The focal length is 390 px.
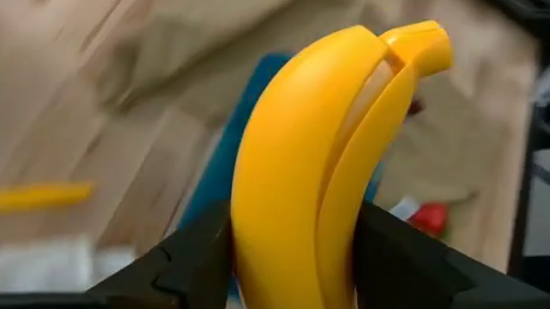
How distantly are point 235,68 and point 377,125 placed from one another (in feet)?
0.968

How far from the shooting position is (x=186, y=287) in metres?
0.060

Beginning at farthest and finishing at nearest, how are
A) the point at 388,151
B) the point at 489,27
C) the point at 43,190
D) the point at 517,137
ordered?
the point at 489,27 → the point at 517,137 → the point at 388,151 → the point at 43,190

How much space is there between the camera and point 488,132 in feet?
1.552

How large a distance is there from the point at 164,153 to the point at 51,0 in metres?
0.163

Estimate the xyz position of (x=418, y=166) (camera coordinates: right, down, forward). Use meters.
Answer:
(0.153, 0.013, 0.417)

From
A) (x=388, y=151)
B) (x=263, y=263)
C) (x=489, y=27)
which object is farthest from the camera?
(x=489, y=27)

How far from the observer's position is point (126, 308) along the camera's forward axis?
0.037m

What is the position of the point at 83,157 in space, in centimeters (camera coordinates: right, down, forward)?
(-15.2, 0.2, 30.0)

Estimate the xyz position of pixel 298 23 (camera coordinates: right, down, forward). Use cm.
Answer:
(2.4, -13.7, 40.2)

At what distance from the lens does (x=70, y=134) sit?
0.300 meters

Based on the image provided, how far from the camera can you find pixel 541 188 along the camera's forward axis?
1755mm

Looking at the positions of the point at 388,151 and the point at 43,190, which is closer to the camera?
the point at 43,190

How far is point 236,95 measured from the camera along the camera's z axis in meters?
0.361

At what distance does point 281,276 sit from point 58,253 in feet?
0.713

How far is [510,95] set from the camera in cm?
51.3

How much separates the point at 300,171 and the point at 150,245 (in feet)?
0.835

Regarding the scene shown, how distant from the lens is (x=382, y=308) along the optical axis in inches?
3.28

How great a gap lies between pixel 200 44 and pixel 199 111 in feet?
0.197

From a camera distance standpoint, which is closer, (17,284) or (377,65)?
(377,65)

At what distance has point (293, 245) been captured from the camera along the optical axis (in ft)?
0.279

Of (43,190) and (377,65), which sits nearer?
(377,65)

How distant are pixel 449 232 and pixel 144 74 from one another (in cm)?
33.9
